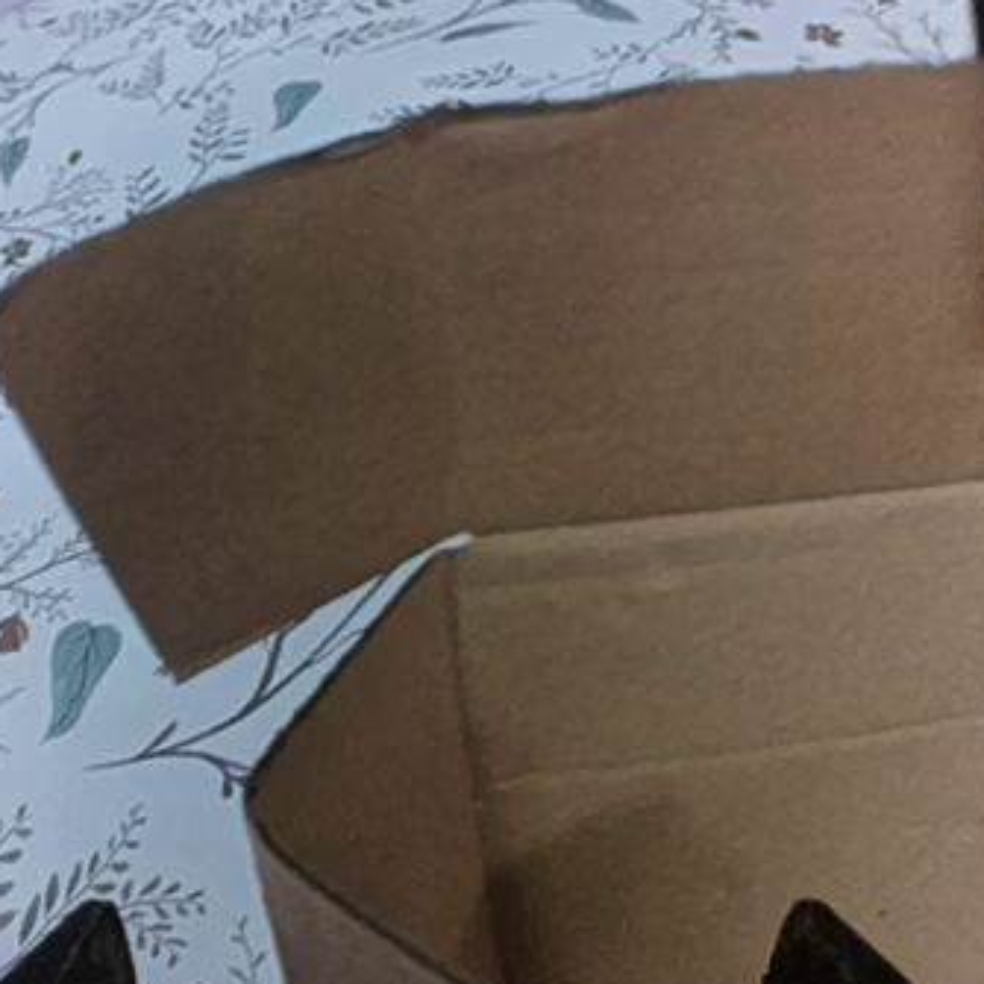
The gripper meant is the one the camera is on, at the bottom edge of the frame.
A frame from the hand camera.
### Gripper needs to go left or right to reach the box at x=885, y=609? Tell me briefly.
The box at x=885, y=609? right.

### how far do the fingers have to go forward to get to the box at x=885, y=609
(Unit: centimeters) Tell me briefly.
The box at x=885, y=609: 3.6 cm.

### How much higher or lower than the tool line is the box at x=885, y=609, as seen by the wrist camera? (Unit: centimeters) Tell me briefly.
That's 1.9 cm up, gripper frame.

